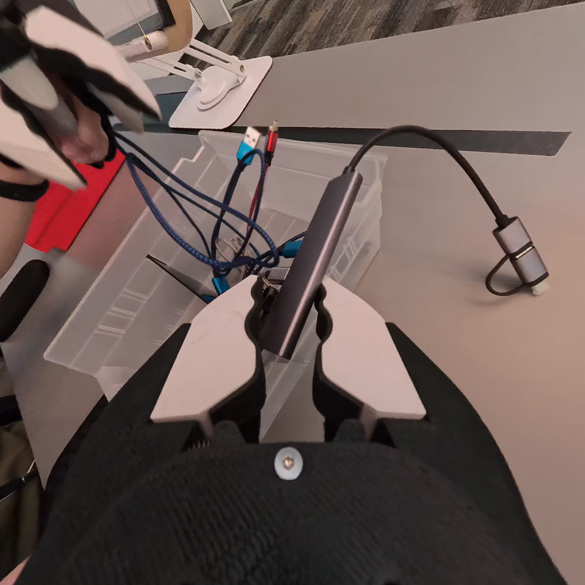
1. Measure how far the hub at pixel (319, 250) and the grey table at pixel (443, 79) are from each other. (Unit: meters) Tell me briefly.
roughly 0.311 m
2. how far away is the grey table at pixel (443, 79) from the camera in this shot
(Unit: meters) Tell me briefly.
Roughly 0.276 m from the viewpoint.
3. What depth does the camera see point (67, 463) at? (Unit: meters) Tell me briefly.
Roughly 0.297 m from the viewpoint.
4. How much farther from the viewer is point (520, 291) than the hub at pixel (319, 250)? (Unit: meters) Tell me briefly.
0.062 m, approximately.
